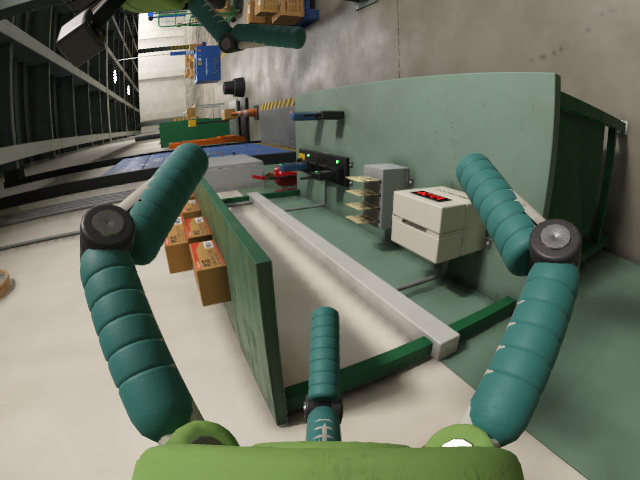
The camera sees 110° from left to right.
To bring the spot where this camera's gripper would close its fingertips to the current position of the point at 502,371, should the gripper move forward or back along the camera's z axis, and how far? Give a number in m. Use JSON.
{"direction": "back", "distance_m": 0.075}

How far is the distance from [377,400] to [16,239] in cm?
204.3

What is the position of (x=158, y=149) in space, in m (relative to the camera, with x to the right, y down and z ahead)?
(-3.751, -2.102, 6.919)

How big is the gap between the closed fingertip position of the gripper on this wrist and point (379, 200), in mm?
955

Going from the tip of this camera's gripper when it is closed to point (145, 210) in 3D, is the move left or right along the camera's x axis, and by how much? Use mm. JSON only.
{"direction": "left", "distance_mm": 48}

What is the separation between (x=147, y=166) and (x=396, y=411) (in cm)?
356.3

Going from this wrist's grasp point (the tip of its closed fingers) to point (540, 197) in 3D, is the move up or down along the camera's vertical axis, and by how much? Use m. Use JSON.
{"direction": "up", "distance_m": 0.091}

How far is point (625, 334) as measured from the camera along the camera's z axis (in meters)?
0.592

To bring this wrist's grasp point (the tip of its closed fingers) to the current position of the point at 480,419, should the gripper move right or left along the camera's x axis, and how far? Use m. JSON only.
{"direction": "right", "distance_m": 0.026}

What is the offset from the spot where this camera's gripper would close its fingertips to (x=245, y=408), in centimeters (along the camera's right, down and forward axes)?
(-13.4, 30.0, 38.9)

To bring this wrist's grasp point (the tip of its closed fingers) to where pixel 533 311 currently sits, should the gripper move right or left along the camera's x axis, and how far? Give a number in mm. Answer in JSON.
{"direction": "right", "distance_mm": 41}

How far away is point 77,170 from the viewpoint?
421.7 cm

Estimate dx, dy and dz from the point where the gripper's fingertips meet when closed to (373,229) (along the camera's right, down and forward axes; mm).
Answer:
(210, -36, 1188)

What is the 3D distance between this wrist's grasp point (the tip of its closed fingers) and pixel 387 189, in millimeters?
947

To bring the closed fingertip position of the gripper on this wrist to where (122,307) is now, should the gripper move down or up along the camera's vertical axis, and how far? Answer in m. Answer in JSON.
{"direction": "down", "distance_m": 0.020}

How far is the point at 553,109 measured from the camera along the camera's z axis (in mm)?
561

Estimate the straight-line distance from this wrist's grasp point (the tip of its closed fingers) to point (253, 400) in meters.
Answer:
0.517

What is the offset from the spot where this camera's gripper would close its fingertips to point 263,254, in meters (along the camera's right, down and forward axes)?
(-0.072, 0.024, 0.268)

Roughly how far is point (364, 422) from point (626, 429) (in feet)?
1.667

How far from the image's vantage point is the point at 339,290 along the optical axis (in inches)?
35.98
